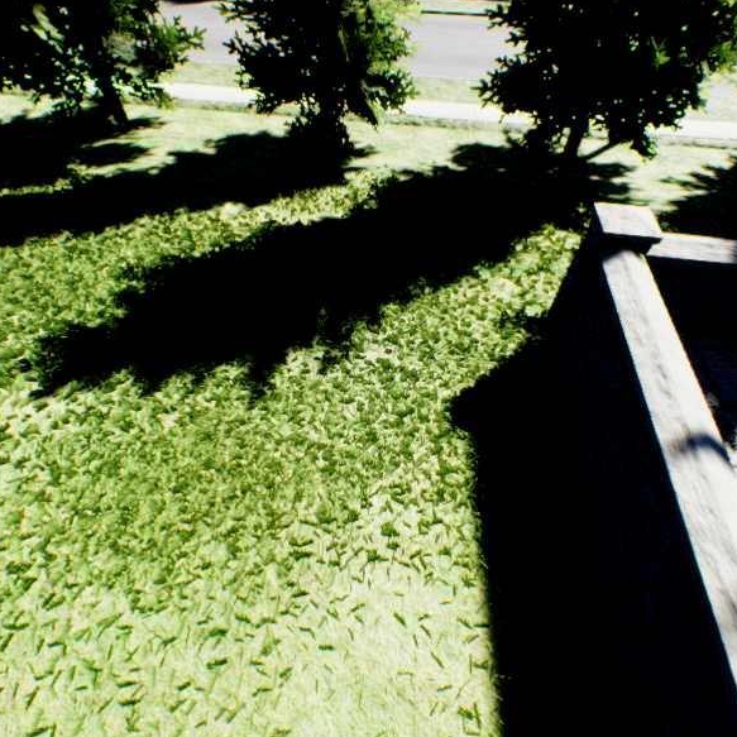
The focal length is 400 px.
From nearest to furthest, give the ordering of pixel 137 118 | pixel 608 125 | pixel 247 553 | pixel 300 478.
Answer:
1. pixel 247 553
2. pixel 300 478
3. pixel 608 125
4. pixel 137 118

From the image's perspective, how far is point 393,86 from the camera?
27.2ft

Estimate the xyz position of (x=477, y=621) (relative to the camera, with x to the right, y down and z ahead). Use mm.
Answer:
(714, 1652, 2662)

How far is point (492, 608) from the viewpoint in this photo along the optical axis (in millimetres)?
2758

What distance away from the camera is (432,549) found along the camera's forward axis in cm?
305

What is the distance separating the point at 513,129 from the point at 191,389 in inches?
404

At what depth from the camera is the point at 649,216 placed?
3302mm

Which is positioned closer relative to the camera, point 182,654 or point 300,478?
point 182,654

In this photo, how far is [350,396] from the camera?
161 inches

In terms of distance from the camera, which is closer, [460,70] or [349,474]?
[349,474]

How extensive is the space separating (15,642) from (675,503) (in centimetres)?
406

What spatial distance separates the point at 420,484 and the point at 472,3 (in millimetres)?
24548

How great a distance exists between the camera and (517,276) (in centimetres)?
564

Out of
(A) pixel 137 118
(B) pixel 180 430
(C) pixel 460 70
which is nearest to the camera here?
(B) pixel 180 430

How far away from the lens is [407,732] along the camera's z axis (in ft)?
7.76

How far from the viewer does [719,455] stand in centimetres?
217

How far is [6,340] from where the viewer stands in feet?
15.2

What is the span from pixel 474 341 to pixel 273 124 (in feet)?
29.8

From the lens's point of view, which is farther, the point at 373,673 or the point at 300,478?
the point at 300,478

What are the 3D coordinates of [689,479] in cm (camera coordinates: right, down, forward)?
(168, 58, 210)

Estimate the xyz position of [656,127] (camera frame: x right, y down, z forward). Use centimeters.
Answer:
(511, -427, 697)

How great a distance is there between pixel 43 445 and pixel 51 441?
112 mm

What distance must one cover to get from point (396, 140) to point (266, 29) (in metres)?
3.51
